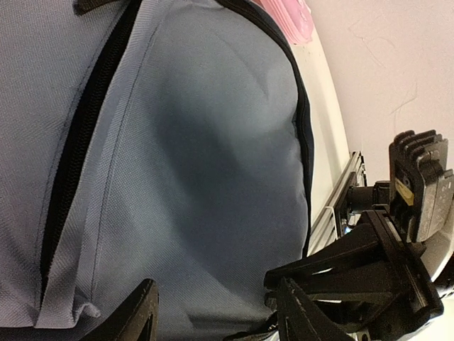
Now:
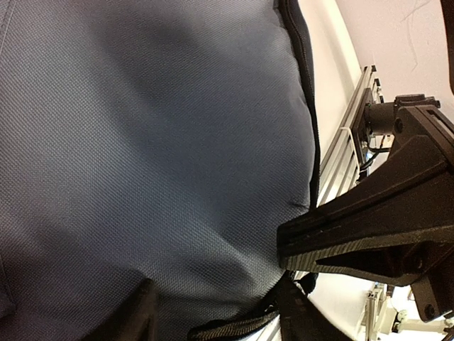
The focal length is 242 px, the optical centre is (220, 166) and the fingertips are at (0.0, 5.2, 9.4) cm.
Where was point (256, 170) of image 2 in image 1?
[267, 241]
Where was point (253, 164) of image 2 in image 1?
[265, 237]
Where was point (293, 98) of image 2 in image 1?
[297, 194]
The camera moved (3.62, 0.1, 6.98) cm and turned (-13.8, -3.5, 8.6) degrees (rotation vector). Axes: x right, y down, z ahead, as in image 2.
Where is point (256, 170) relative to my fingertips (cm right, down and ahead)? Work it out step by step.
Match in image 1: (267, 241)
Lens distortion: too large to triangulate
Depth by eye: about 11.8 cm
Right of the camera = (x - centre x) * depth / focal length = (256 - 220) * 11.8 / 242 = 1.8 cm
Down from the camera = (y - centre y) * depth / focal length = (170 - 166) * 11.8 / 242 = 0.2 cm
Offset = (right, down, depth) - fingertips = (1.8, 0.2, 11.8) - (0.0, 5.2, 9.4) = (1.8, -5.0, 2.4) cm
Between the fingers? no
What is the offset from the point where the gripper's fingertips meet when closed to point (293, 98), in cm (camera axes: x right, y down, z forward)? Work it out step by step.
Match in image 1: (297, 194)
Lens distortion: too large to triangulate
Depth by eye: about 13.3 cm
Right of the camera: about 4.2 cm
Down from the camera: about -3.9 cm
Offset = (right, down, depth) - fingertips = (4.2, -3.9, 13.3) - (0.0, 5.2, 9.4) = (4.2, -9.1, 3.9) cm
Between the fingers? no
